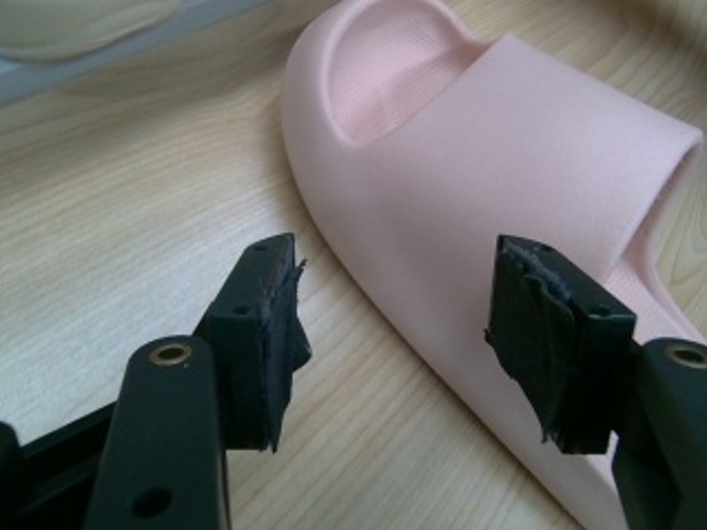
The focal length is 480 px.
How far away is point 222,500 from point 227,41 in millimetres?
196

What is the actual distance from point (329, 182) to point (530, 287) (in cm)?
9.0

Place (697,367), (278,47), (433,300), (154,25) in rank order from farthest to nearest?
1. (278,47)
2. (154,25)
3. (433,300)
4. (697,367)

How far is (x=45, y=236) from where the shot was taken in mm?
148

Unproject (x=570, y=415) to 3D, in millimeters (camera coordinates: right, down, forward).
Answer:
(36, 25, 81)

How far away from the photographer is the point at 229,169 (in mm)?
179

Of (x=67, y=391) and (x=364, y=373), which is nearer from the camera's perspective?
(x=67, y=391)

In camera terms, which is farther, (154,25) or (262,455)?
(154,25)

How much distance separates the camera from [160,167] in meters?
0.170

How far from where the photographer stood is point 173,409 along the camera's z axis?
0.198ft

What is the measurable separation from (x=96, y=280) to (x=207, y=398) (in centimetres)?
10.6

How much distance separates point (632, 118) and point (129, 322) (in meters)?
0.164

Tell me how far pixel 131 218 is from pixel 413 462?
12.5 centimetres

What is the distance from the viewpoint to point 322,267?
0.177 m

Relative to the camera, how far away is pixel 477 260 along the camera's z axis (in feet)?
0.471

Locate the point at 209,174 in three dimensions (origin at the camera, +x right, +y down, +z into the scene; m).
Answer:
(-0.053, -0.033, 0.175)

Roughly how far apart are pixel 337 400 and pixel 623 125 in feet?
0.401

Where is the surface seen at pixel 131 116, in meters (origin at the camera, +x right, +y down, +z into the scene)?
(-0.081, -0.054, 0.173)

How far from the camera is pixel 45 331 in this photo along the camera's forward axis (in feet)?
0.454

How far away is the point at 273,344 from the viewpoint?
0.259 feet

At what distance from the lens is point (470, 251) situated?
0.475 feet

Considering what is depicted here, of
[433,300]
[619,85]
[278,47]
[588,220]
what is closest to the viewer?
[588,220]

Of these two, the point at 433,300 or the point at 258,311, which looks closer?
the point at 258,311
